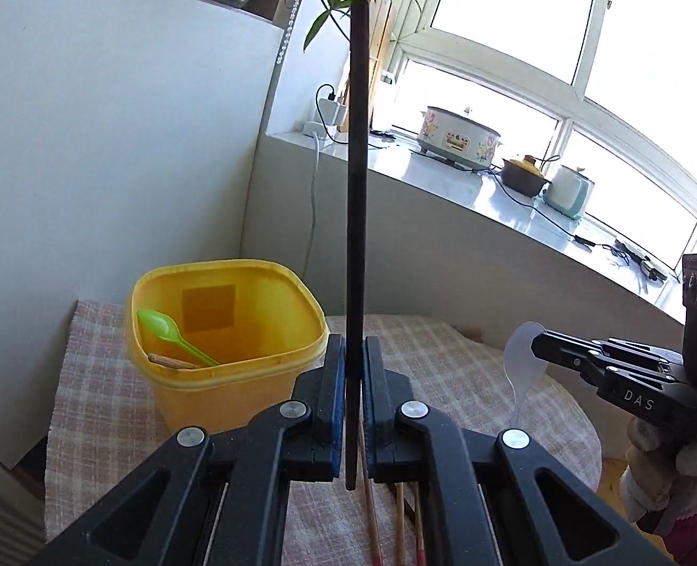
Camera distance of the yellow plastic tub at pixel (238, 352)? 0.322 m
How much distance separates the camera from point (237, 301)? 0.292 m
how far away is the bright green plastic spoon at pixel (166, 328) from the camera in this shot 0.225 m
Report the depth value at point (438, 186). 0.559 m
